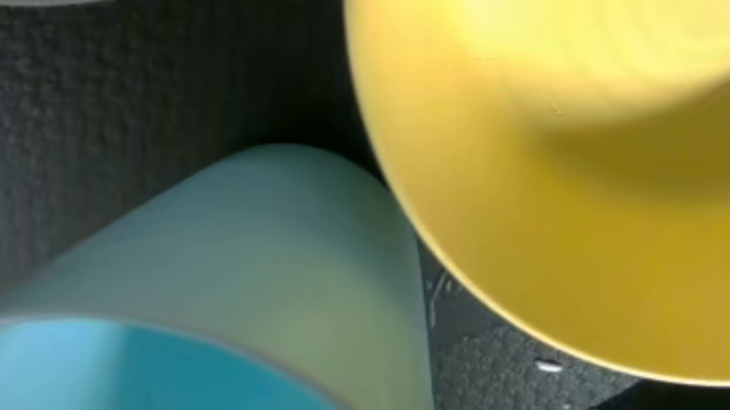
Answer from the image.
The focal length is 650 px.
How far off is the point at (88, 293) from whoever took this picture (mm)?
That's 76 mm.
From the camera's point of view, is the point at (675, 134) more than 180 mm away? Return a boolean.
false
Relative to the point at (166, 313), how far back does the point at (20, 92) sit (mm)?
Just about 83 mm.
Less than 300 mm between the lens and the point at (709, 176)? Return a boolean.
true
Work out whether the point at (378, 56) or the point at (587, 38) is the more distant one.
I'd go with the point at (587, 38).
